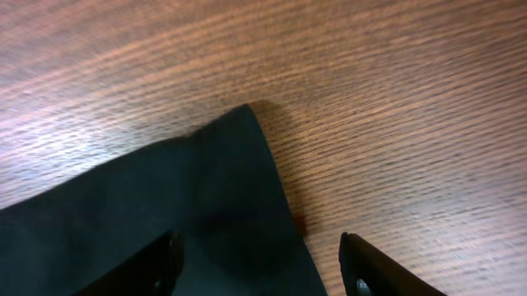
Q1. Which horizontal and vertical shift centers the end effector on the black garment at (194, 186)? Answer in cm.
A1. Left 2.7 cm, then up 1.1 cm.

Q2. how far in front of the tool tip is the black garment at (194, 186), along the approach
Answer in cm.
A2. 2.0 cm.

